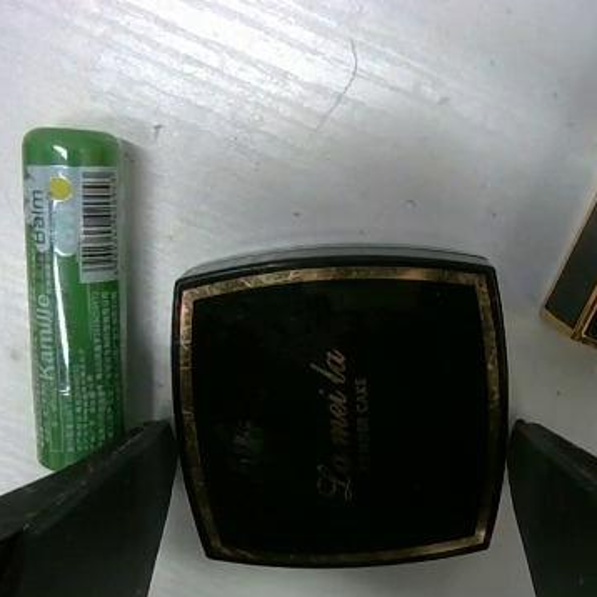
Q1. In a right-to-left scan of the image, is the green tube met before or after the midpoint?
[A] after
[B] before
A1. [A]

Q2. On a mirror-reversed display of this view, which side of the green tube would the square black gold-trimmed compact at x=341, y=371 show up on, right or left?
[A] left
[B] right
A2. [A]

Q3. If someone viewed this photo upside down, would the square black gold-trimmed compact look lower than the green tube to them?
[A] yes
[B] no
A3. [B]

